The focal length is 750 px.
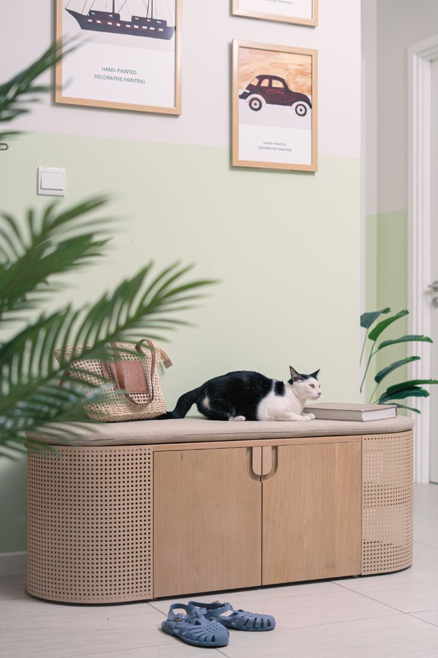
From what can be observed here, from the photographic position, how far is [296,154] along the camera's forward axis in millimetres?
2816

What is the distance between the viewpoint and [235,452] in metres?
2.24

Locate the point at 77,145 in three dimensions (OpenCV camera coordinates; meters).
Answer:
(-0.48, -0.62, 2.53)

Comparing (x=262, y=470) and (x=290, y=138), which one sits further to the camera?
(x=290, y=138)

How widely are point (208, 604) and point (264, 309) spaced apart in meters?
1.14

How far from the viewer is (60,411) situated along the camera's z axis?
67cm

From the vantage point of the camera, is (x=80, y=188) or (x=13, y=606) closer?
(x=13, y=606)

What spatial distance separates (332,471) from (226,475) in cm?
37

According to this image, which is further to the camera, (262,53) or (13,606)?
(262,53)

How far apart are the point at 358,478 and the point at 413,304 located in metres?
1.89

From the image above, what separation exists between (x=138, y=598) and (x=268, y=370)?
0.99 m

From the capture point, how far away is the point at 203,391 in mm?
2461

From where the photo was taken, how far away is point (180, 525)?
216cm

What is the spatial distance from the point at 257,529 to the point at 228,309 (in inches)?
32.7

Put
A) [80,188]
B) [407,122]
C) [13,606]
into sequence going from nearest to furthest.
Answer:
1. [13,606]
2. [80,188]
3. [407,122]

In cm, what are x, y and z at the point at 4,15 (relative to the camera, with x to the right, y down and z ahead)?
(-70, -102, 244)

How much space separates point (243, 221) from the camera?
2766mm

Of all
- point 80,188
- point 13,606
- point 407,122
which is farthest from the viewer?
point 407,122

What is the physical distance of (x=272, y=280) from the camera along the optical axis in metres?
2.80

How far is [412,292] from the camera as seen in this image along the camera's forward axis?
4.09 m

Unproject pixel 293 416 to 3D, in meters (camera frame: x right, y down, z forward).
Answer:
(0.24, 0.28, 2.42)

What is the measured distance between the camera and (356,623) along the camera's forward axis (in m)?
1.96

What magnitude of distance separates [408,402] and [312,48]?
6.75 feet
